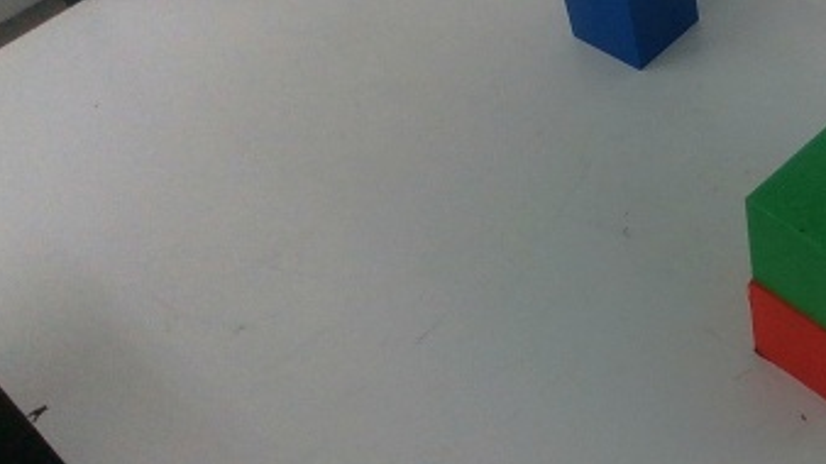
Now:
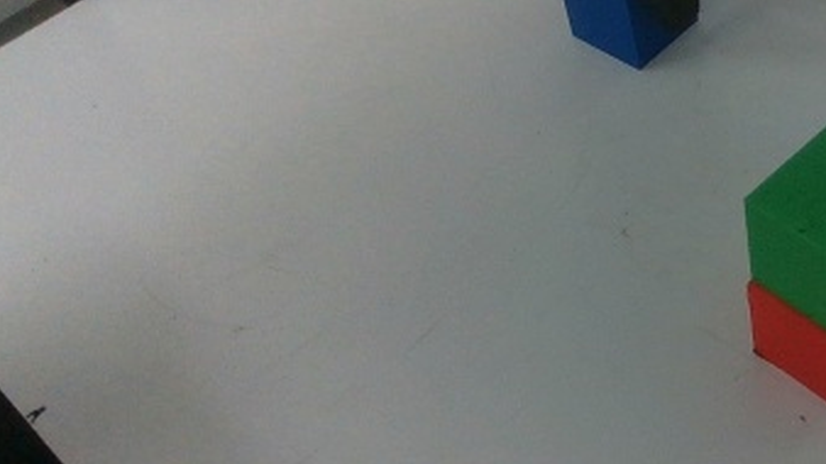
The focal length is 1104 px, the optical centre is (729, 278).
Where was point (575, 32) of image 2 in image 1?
[576, 33]
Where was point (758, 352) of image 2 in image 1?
[759, 352]
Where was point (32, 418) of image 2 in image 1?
[34, 417]
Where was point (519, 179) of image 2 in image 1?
[520, 179]
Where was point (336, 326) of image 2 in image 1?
[336, 325]
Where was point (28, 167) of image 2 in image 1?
[29, 167]
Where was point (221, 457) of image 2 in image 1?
[222, 457]
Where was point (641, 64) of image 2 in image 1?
[641, 65]
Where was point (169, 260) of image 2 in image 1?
[170, 259]
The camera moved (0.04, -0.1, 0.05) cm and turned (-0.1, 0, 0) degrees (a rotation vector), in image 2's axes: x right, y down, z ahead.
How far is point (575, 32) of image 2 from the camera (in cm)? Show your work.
Same point in image 1: (576, 33)
Lens distortion: small
Corrected for the turn = (576, 33) rotated by (0.1, 0, 0) degrees = (576, 31)
Parallax in x = 576 − 575 = 1 px, too small to triangulate
Depth ≈ 61.0 cm
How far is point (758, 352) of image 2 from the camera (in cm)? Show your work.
Same point in image 1: (759, 352)
Lens distortion: small
Corrected for the turn = (759, 352) rotated by (0.1, 0, 0) degrees = (759, 350)
Parallax in y = 350 − 352 = -2 px, too small to triangulate
Depth ≈ 48.6 cm
